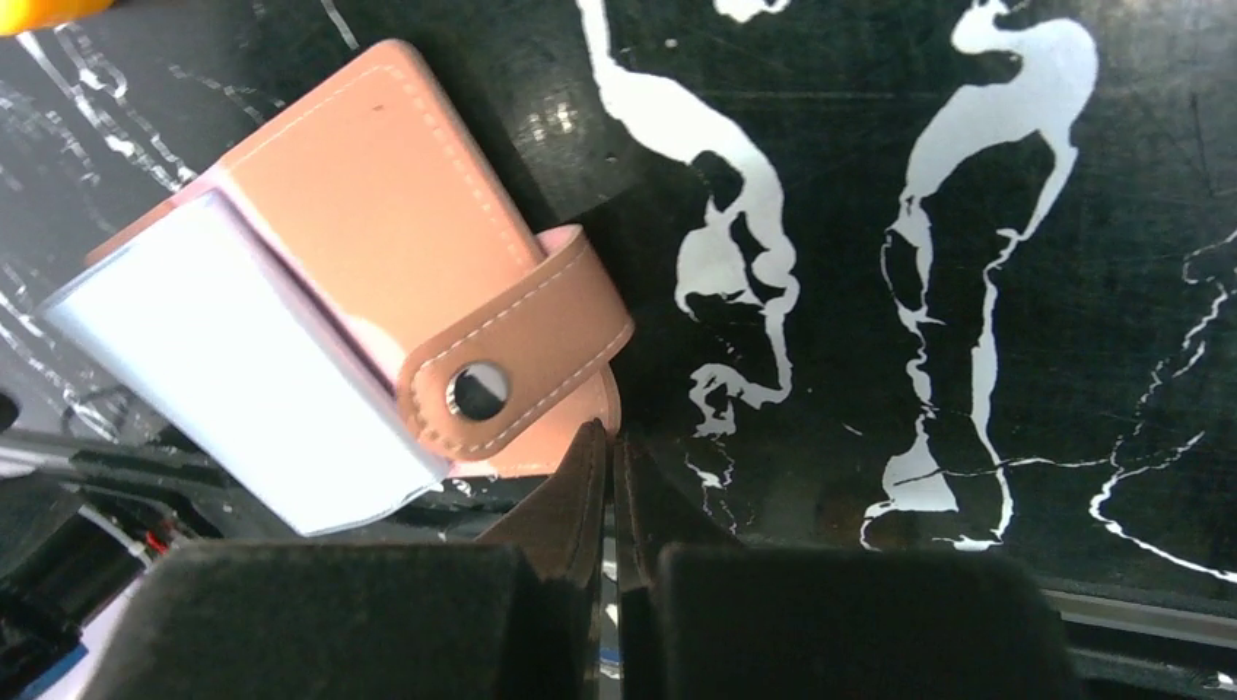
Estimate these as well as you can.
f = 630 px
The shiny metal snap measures 10 millimeters across.
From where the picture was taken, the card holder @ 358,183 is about 121 millimeters away.
